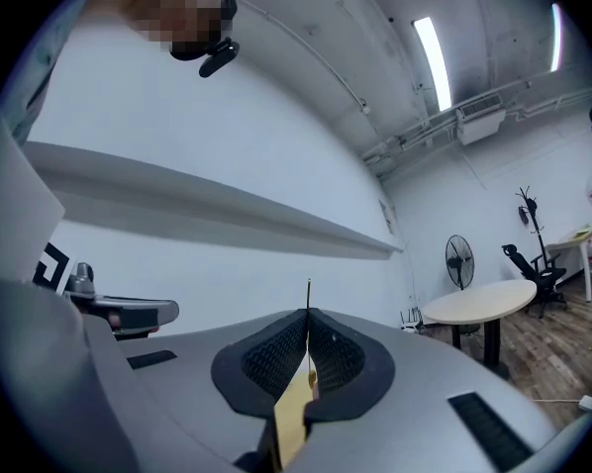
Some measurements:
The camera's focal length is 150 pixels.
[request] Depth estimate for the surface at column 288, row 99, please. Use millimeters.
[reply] 1061 millimeters.
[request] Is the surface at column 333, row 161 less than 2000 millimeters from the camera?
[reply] Yes.
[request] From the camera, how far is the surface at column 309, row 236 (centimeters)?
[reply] 90.6 centimeters.
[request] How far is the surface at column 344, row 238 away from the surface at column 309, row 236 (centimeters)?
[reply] 42.1 centimeters.
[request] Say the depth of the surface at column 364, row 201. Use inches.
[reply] 57.7 inches.
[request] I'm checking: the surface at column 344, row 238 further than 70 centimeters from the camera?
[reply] Yes.
